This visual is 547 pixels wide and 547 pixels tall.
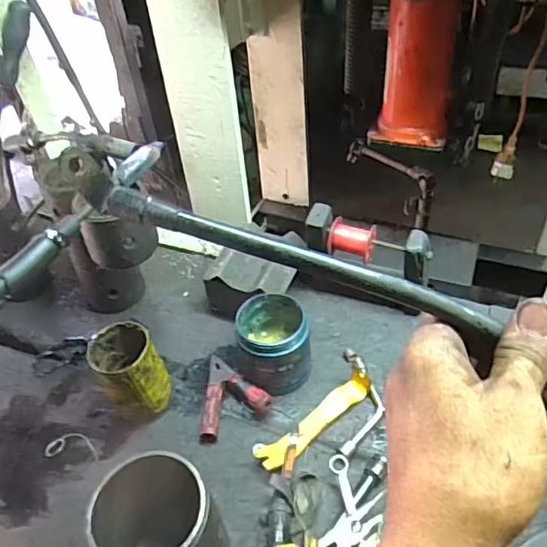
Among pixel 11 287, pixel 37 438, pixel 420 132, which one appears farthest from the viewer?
pixel 420 132

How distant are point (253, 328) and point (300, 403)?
117 mm

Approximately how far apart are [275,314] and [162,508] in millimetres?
283

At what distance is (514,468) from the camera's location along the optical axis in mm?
210

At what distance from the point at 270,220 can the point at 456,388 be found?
1.20 m

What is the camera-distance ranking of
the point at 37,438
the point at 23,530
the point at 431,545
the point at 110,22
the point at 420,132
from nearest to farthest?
the point at 431,545, the point at 23,530, the point at 37,438, the point at 420,132, the point at 110,22

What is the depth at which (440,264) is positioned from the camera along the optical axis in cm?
105.0

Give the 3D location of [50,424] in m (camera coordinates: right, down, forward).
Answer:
(-0.302, 0.204, 0.725)

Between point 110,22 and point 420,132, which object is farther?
point 110,22

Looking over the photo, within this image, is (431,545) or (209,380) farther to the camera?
(209,380)

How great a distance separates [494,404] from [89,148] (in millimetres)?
630

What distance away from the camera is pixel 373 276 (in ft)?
0.89

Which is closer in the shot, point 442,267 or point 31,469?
point 31,469

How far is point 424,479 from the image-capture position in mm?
219

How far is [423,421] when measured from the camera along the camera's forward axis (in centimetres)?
23.2

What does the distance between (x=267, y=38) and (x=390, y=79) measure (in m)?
0.35

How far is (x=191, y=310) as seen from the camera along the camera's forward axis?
818mm

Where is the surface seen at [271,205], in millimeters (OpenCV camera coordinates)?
(-5, -177, 1391)

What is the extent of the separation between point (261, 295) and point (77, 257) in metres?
0.28

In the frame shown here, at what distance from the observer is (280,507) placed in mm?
572

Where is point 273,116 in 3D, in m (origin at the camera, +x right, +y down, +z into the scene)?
(-0.001, -0.361, 1.232)

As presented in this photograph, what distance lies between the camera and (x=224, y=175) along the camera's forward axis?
1.00 meters

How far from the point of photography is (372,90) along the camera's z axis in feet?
3.05
